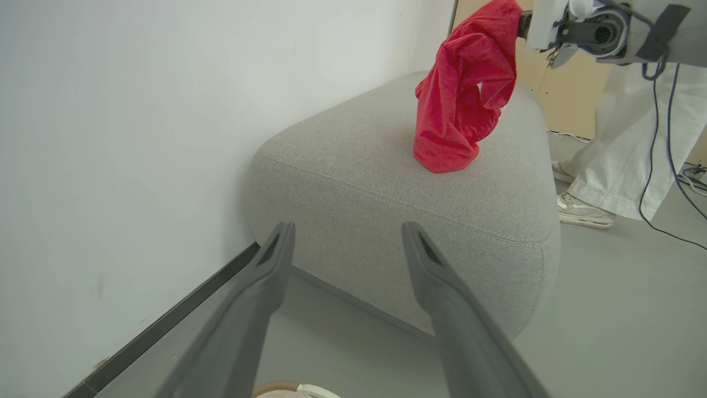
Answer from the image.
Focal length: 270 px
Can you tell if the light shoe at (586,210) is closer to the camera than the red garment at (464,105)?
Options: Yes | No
No
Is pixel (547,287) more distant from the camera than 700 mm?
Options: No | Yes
No
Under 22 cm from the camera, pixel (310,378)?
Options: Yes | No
No
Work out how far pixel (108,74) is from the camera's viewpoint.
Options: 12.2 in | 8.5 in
12.2 in
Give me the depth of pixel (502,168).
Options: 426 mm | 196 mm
426 mm
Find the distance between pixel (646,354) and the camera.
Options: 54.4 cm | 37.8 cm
54.4 cm
